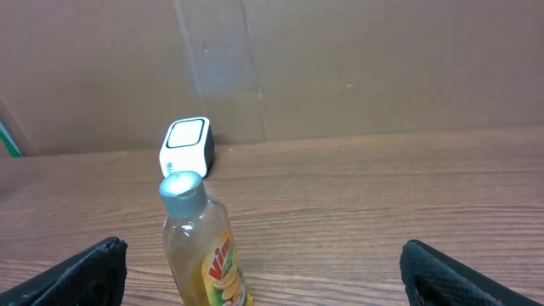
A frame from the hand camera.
Input: Range to the spot at pixel (280, 198)?
(A) 441 mm
(B) 655 mm
(C) 297 mm
Output: (A) 441 mm
Input: Range to the spot at pixel (534, 195)?
(A) 1100 mm
(B) 522 mm
(C) 758 mm
(D) 360 mm
Output: (D) 360 mm
Input: Range to the spot at pixel (423, 56)?
(A) 515 mm
(B) 793 mm
Output: (A) 515 mm
Input: Range to the spot at pixel (378, 19)?
(A) 243 mm
(B) 502 mm
Output: (B) 502 mm
Input: Range to the spot at pixel (96, 128)?
(A) 457 mm
(B) 764 mm
(C) 273 mm
Output: (B) 764 mm
Input: Range to the spot at pixel (50, 102)?
(A) 199 mm
(B) 102 mm
(C) 755 mm
(D) 388 mm
Output: (C) 755 mm
Input: Camera distance of the spot at pixel (207, 230)?
(A) 215 mm
(B) 399 mm
Output: (A) 215 mm
